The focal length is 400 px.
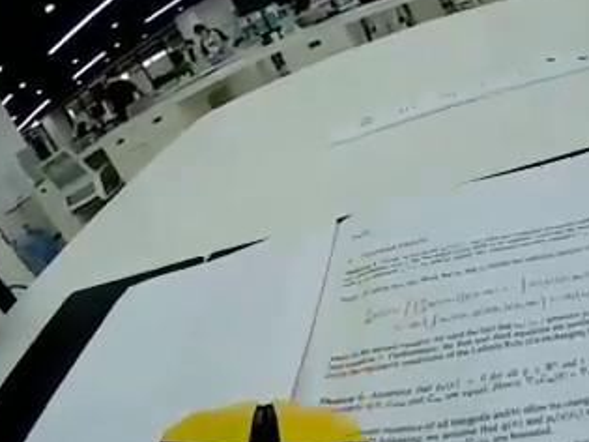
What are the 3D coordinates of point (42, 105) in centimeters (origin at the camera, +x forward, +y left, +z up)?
(497.3, 381.6, 182.3)

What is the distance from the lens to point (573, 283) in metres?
0.114

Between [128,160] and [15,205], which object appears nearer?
[128,160]

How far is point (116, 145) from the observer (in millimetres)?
2552

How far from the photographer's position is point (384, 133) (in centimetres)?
33.2

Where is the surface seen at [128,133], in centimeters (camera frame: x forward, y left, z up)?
(249.5, 113.0, 60.9)

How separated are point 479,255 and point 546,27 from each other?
0.474m

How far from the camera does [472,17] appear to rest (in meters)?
0.648

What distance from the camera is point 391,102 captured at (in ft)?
1.304

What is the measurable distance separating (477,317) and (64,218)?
3494mm

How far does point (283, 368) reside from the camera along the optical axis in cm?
14.9

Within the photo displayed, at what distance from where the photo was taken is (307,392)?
13.3cm

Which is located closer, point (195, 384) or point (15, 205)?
point (195, 384)

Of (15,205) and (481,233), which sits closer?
(481,233)

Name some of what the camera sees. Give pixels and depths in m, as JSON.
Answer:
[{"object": "blank page", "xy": [176, 360], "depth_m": 0.188}, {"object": "printed page", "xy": [541, 341], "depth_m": 0.104}]

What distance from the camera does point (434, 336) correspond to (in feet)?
0.422

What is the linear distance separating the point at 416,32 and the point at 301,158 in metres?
0.555

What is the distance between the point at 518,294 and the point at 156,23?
6.488 metres
